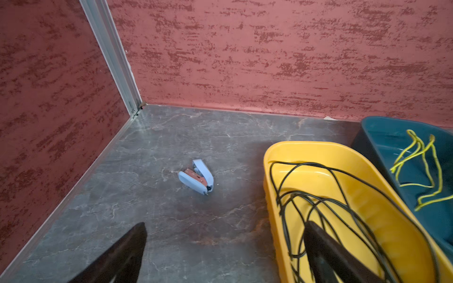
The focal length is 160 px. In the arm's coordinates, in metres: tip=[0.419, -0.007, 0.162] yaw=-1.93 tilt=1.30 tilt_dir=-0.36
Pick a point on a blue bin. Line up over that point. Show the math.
Blue bin: pixel (383, 139)
Spot straight below the gripper: (219, 281)
Gap right in the picture ≈ 0.348 m
Gap up in the picture ≈ 0.218 m
Picture right, in the arm's axes = (cos(yaw), sin(yaw)) = (cos(-1.93), sin(-1.93)) = (-0.352, -0.936)
Picture up, in the arm's axes = (-sin(yaw), cos(yaw)) = (0.936, -0.352)
Move = gap right × picture right + gap up × picture up = 0.348 × (-0.352, -0.936) + 0.218 × (0.936, -0.352) = (0.082, -0.402) m
New position = tip + move = (0.419, -0.007) + (0.082, -0.402) = (0.501, -0.409) m
Distance to move = √(0.082² + (-0.402)²) = 0.410 m
Lined up before moving (within 0.02 m)? 0.410 ≥ 0.02, so no
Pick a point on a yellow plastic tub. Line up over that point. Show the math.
Yellow plastic tub: pixel (401, 241)
Spot straight below the gripper: (219, 281)
Gap right in the picture ≈ 0.218 m
Gap up in the picture ≈ 0.028 m
Picture right, in the arm's axes = (cos(yaw), sin(yaw)) = (cos(-1.93), sin(-1.93)) = (-0.352, -0.936)
Picture up, in the arm's axes = (-sin(yaw), cos(yaw)) = (0.936, -0.352)
Move = gap right × picture right + gap up × picture up = 0.218 × (-0.352, -0.936) + 0.028 × (0.936, -0.352) = (-0.051, -0.214) m
New position = tip + move = (0.419, -0.007) + (-0.051, -0.214) = (0.368, -0.221) m
Distance to move = √((-0.051)² + (-0.214)²) = 0.220 m
Lined up before moving (within 0.02 m)? 0.220 ≥ 0.02, so no
